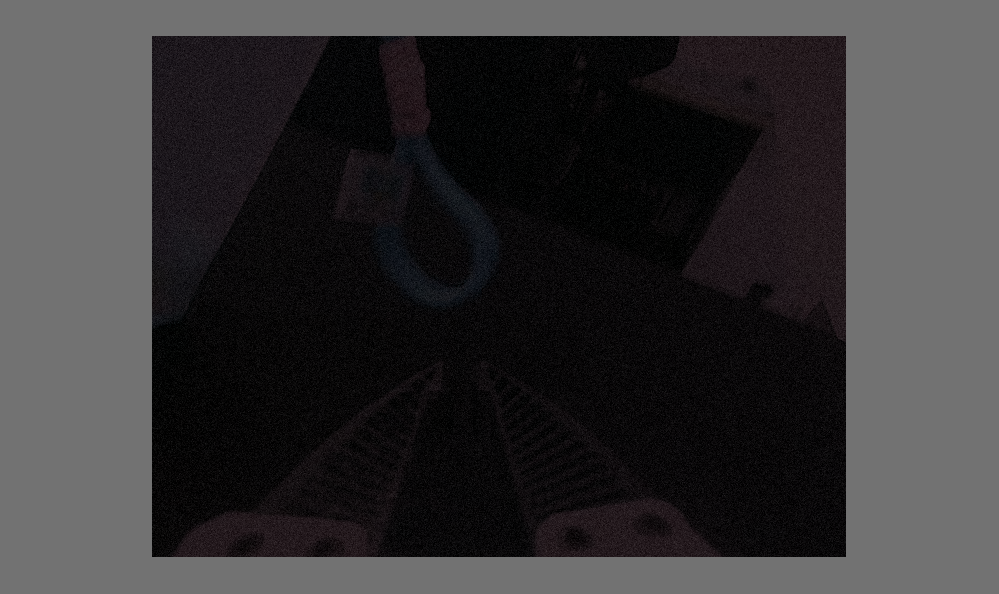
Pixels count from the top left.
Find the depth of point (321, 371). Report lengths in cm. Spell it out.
twenty-six centimetres

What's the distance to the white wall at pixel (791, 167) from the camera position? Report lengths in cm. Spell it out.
one hundred forty-one centimetres

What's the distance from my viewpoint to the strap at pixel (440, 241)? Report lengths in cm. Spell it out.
thirty-eight centimetres

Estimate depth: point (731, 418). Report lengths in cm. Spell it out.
thirty centimetres

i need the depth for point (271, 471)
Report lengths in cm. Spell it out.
twenty-one centimetres

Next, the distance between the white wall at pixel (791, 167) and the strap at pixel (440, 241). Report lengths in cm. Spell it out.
one hundred thirty-eight centimetres

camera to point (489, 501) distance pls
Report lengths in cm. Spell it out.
twenty-three centimetres

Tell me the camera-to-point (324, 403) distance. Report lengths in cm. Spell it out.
twenty-five centimetres

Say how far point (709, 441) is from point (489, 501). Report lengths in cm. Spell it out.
fourteen centimetres

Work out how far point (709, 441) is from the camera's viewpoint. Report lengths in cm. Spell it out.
twenty-eight centimetres

